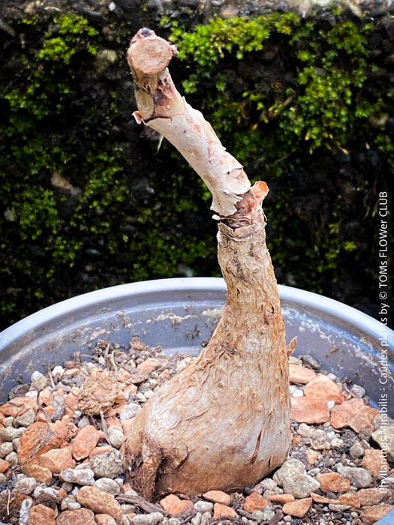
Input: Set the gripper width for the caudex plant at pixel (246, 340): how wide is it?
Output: ~4.1 cm
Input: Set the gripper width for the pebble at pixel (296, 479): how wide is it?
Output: ~1.2 cm
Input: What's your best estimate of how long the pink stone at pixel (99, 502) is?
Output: ~1.3 cm
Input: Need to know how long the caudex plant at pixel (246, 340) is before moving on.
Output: ~12.1 cm
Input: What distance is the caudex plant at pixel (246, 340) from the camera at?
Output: ~23.2 cm
